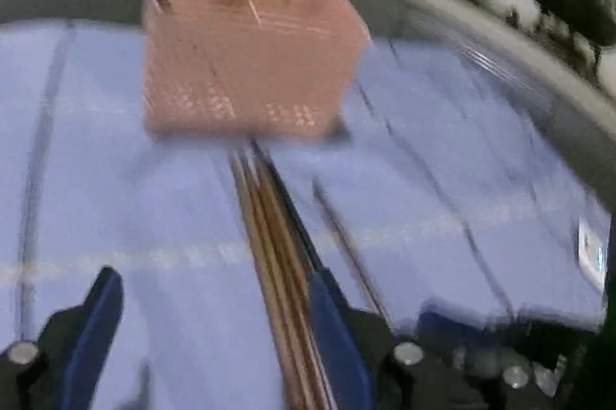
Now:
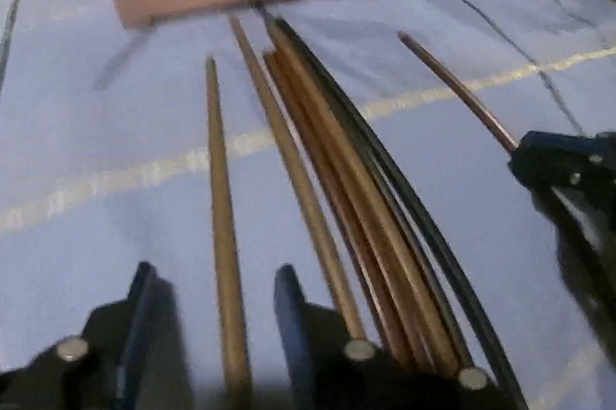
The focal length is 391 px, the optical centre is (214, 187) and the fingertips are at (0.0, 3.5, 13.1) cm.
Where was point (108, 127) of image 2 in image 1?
[130, 216]
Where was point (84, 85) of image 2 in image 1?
[112, 175]
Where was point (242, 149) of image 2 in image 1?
[227, 258]
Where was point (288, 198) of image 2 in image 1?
[259, 305]
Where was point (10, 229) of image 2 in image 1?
[46, 277]
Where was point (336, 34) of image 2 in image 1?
[308, 182]
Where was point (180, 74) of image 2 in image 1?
[187, 187]
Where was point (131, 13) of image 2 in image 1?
[156, 123]
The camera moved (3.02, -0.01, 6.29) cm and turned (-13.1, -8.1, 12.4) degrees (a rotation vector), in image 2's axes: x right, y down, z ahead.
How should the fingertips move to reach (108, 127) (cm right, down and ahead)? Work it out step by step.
Same point in image 1: (130, 216)
Lens distortion: small
Corrected for the turn = (130, 216) rotated by (13.1, 8.1, -12.4) degrees = (184, 138)
Parallax in x = 184 - 108 = 76 px
Pixels from centre = 184 - 214 = -30 px
Depth = (focal length × move right - pixels from centre × move ahead) / parallax = (391 × 3.02 - (-30) × 6.29) / 76 = (1180.82 - (-188.7)) / 76 = 1369.52 / 76 = 18.0 cm
Right of the camera ≈ -5.1 cm
Down from the camera ≈ -2.9 cm
Offset = (right, down, depth) - fingertips = (-5.1, -2.9, 18.0) - (0.0, 3.5, 13.1) = (-5.1, -6.4, 4.9) cm
Between the fingers? no
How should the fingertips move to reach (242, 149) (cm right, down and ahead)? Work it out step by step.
Same point in image 1: (227, 258)
Lens distortion: small
Corrected for the turn = (227, 258) rotated by (13.1, 8.1, -12.4) degrees = (288, 158)
Parallax in x = 288 - 242 = 46 px
Pixels from centre = 288 - 214 = 74 px
Depth = (focal length × move right - pixels from centre × move ahead) / parallax = (391 × 3.02 - 74 × 6.29) / 46 = (1180.82 - 465.46) / 46 = 715.36 / 46 = 15.6 cm
Right of the camera = (x - centre x) × depth / focal length = (242 - 214) × 15.6 / 391 = 1.1 cm
Down from the camera = (y - centre y) × depth / focal length = (149 - 187) × 15.6 / 391 = -1.5 cm
Offset = (right, down, depth) - fingertips = (1.1, -1.5, 15.6) - (0.0, 3.5, 13.1) = (1.1, -5.0, 2.5) cm
Between the fingers? no
